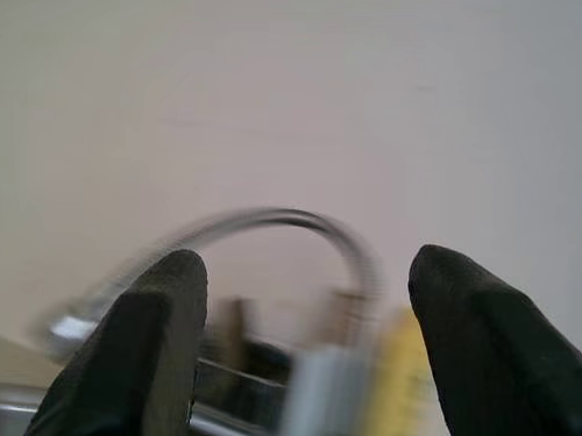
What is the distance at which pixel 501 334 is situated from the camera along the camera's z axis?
6.8 centimetres

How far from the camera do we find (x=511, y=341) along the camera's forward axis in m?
0.066

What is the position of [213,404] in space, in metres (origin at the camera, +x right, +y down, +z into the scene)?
(-0.080, 0.193, 0.483)

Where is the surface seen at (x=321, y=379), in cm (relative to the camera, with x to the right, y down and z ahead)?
(2.8, 15.1, 44.2)

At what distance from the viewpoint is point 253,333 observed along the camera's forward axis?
537mm

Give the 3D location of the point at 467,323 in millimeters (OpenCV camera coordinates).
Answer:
(28, 17, 76)

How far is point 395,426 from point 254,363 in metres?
0.149

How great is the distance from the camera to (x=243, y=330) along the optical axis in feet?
1.613

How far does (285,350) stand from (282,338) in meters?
0.013

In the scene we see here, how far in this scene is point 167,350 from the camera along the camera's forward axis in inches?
2.57

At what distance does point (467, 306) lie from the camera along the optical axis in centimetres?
7.7

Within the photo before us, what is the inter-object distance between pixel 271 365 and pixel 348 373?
9.1 cm

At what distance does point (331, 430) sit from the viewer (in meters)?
0.416

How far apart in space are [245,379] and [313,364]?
0.249ft

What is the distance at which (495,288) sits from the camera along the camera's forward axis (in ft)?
0.258

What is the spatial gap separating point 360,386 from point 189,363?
0.408m

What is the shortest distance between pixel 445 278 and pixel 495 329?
0.070 feet

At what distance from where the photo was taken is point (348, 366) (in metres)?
0.439
